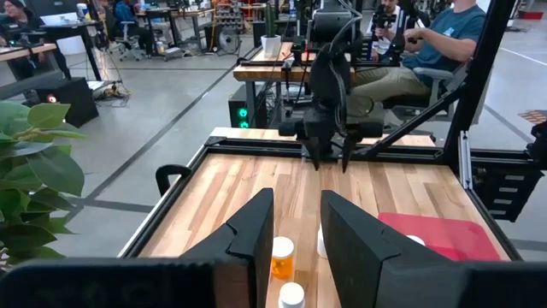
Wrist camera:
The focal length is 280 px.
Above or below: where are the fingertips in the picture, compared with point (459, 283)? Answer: In the picture, the fingertips are above point (459, 283).
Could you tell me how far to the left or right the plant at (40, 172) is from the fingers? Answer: Should be 15.5 centimetres left.
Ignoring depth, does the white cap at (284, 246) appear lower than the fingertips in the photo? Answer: Yes.
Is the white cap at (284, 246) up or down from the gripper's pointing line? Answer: Move the gripper down.
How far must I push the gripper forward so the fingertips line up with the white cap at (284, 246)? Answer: Still 30.8 centimetres.
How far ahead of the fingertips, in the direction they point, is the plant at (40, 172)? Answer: The plant at (40, 172) is 5.8 centimetres ahead.
